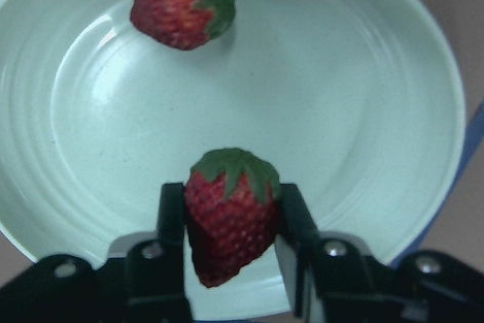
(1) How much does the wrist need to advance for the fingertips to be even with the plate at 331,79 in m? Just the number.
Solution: 0.045
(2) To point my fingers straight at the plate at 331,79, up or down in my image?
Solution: up
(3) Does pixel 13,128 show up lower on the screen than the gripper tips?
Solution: no
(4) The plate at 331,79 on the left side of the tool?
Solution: no
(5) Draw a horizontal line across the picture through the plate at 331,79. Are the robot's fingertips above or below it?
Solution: below
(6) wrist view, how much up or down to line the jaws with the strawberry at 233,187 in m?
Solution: 0.020 up
